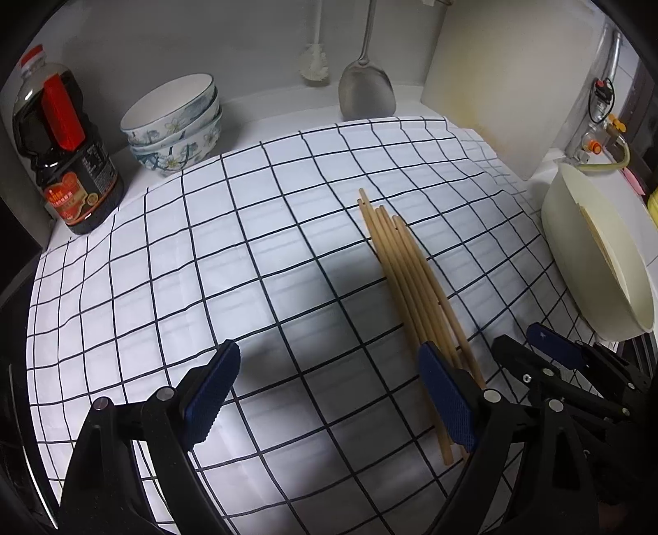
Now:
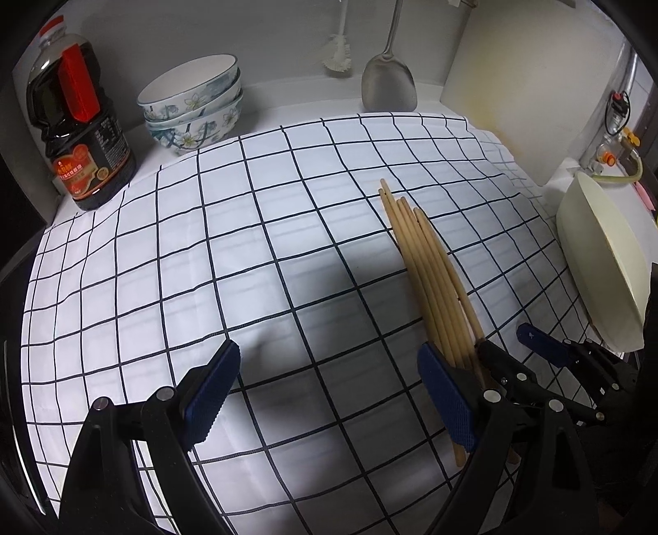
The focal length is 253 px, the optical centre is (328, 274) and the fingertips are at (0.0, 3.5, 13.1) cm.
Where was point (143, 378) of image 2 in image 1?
[144, 392]
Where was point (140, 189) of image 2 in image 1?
[130, 213]
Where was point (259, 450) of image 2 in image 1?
[254, 455]
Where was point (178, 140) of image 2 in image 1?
[162, 163]
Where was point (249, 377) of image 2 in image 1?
[241, 388]
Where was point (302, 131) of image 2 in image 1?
[281, 145]
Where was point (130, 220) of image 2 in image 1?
[122, 244]
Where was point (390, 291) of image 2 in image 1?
[370, 299]
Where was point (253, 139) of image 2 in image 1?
[234, 157]
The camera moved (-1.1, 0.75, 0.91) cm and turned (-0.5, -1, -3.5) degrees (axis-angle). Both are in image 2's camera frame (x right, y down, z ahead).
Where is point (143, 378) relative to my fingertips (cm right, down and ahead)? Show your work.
In image 1: (144, 392)
Lens distortion: too large to triangulate
Estimated depth ≈ 12.8 cm
Right of the camera ≈ -12.7 cm
Down from the camera ≈ 7.2 cm
Offset = (right, down, depth) − fingertips = (-12.7, 7.2, 12.8) − (0.0, 3.5, 13.1) = (-12.7, 3.7, -0.3) cm
Between the fingers? no
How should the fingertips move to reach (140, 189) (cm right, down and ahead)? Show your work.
In image 1: (130, 213)
Lens distortion: too large to triangulate
Estimated depth ≈ 19.5 cm
Right of the camera ≈ -19.2 cm
Down from the camera ≈ -8.6 cm
Offset = (right, down, depth) − fingertips = (-19.2, -8.6, 19.5) − (0.0, 3.5, 13.1) = (-19.2, -12.1, 6.4) cm
Between the fingers? no
